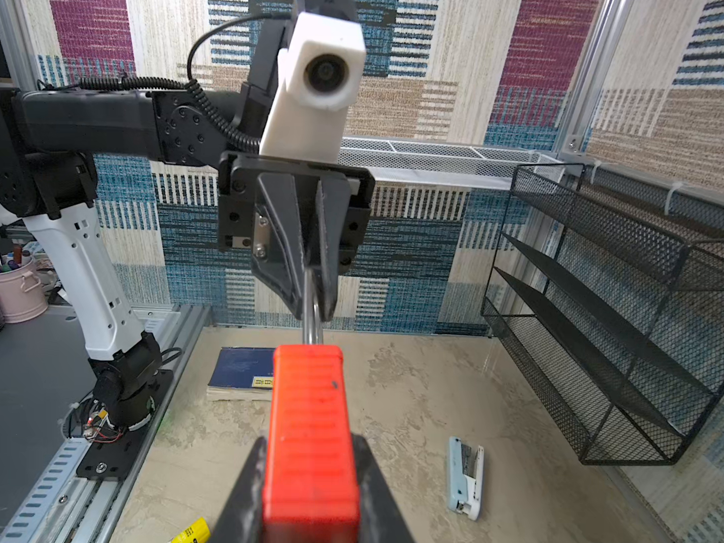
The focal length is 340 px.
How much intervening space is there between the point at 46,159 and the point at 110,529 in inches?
16.69

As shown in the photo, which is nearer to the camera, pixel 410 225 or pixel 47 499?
pixel 47 499

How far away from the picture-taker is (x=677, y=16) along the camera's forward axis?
0.553m

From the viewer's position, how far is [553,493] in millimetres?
540

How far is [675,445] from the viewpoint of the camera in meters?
0.509

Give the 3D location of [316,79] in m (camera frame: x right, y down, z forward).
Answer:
(-0.023, -0.087, 0.161)

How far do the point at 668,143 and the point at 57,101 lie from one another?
0.773 metres

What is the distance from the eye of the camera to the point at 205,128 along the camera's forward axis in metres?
0.259

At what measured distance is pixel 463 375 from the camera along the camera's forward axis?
28.58 inches

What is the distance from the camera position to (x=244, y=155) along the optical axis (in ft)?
0.656

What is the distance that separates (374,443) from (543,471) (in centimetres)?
25.7

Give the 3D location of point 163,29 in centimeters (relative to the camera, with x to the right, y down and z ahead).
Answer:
(-35.0, -40.0, 54.3)

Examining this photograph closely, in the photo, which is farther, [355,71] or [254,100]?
[254,100]

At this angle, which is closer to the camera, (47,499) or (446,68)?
(47,499)

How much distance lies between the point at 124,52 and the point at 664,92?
2.860 feet

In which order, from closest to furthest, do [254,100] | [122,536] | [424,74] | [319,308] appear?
[319,308]
[254,100]
[122,536]
[424,74]

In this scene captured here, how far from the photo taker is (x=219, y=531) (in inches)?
2.39

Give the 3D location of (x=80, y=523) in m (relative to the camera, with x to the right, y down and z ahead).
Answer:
(-0.354, 0.298, 0.379)

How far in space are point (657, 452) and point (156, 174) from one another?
0.930 m

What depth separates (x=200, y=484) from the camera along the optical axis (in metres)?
0.448

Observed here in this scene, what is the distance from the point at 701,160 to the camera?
523mm

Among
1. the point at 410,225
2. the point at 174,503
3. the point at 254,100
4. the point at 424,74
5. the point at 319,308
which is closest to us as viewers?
the point at 319,308

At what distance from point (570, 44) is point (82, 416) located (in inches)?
40.14
